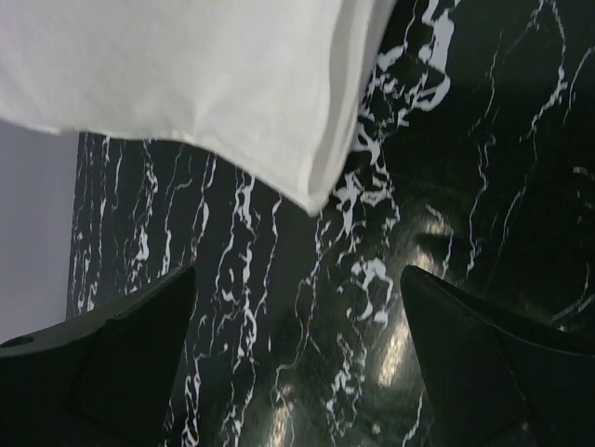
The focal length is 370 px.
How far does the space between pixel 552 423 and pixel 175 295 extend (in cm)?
10.9

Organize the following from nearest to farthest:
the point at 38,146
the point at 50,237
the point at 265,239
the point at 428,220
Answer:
the point at 428,220 < the point at 265,239 < the point at 38,146 < the point at 50,237

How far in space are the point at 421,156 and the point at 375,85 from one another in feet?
0.182

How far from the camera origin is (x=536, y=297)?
173mm

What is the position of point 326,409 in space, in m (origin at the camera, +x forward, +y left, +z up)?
(0.259, -0.018, -0.130)

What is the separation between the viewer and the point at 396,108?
216 millimetres

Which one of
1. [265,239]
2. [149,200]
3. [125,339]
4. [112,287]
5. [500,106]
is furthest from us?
[112,287]

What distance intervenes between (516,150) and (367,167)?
83 mm

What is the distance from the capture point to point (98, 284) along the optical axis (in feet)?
1.723

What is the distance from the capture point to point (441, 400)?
0.110 meters

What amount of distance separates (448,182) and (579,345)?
0.462ft

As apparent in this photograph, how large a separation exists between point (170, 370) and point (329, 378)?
159mm

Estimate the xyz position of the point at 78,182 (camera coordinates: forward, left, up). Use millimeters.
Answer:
(558, 345, 70)

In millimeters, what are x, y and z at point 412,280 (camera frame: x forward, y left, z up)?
(136, -41, -20)

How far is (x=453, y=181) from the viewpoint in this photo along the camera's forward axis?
19.6 cm

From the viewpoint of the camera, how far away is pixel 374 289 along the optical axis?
0.230 meters

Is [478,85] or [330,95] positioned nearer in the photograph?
[478,85]

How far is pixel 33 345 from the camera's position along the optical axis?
0.072m

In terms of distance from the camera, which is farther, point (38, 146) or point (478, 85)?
point (38, 146)

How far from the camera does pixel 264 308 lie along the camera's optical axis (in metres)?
0.297

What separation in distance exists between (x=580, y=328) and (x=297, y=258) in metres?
0.170

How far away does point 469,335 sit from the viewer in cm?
9.1
